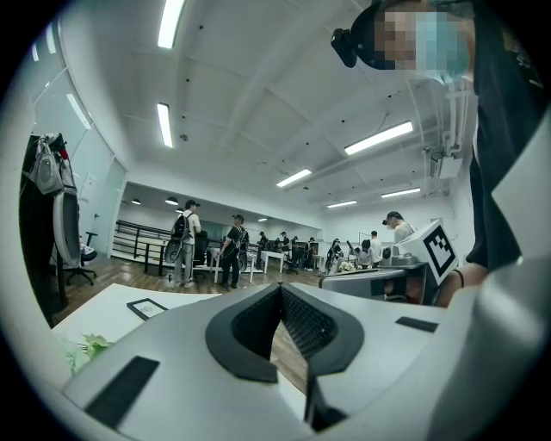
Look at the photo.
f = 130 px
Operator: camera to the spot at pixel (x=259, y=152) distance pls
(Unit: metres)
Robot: Approx. 3.629 m.
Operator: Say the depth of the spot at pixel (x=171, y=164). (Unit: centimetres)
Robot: Approx. 314.2 cm.
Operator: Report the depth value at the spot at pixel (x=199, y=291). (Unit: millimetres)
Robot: Approx. 2032 mm.
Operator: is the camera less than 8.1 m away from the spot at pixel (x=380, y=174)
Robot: Yes.
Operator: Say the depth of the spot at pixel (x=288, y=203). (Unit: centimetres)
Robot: Approx. 571.3 cm.
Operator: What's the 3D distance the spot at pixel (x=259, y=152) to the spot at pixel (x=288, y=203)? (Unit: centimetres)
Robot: Approx. 268.8 cm.
